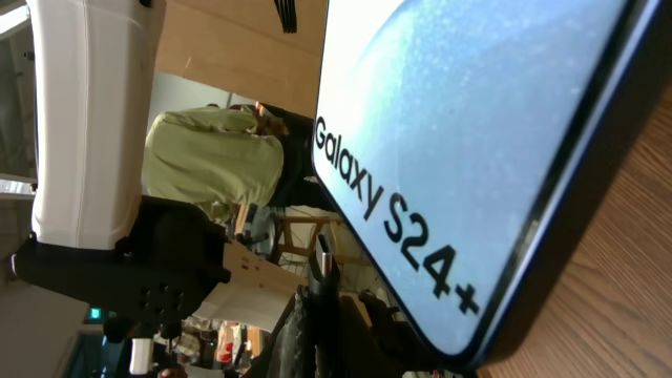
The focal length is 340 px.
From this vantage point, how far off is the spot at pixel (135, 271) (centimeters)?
It's about 25.6 centimeters away.
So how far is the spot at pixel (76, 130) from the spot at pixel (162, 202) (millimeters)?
116 millimeters or so.
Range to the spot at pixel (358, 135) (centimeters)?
The spot at pixel (358, 135) sits about 7.9 centimeters away.
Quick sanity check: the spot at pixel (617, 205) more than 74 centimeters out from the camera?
No
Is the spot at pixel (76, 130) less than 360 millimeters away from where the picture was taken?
Yes
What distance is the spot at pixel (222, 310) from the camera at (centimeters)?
It's 31.6 centimeters away.
